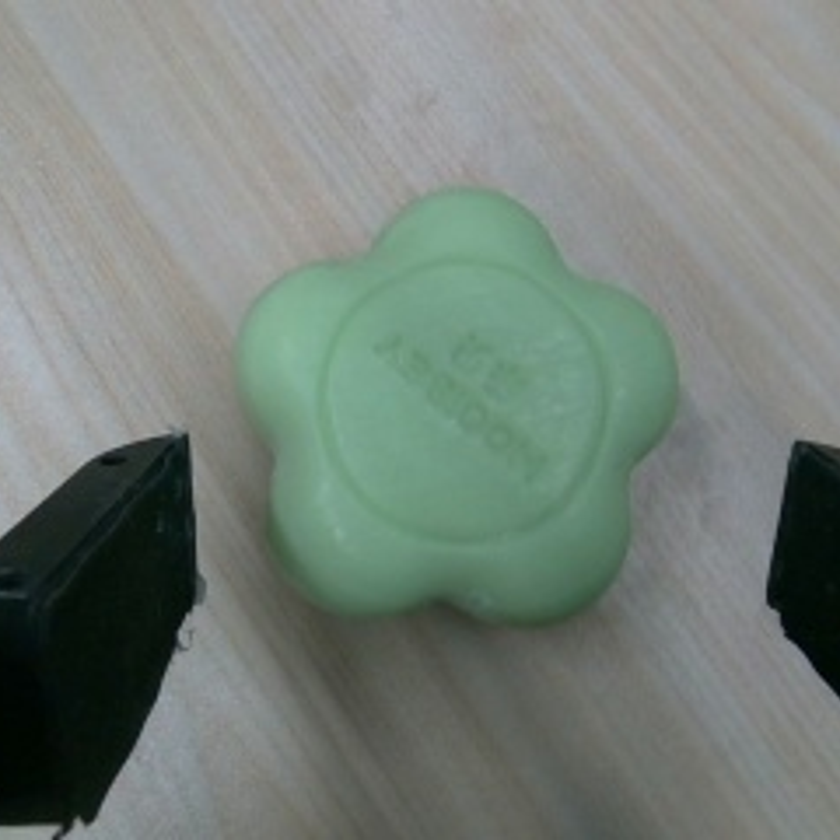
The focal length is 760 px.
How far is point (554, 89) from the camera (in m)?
0.149
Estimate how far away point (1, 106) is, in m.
0.142
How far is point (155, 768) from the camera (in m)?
0.129
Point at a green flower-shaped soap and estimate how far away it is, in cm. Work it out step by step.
Pixel: (456, 376)
Edge pixels: (250, 406), (673, 406)
Apparent span = 673 - 250 = 423 px
Actual span ≈ 6.1 cm
Distance = focal length · actual span / apparent span = 760 · 6.1 / 423 = 11.0 cm
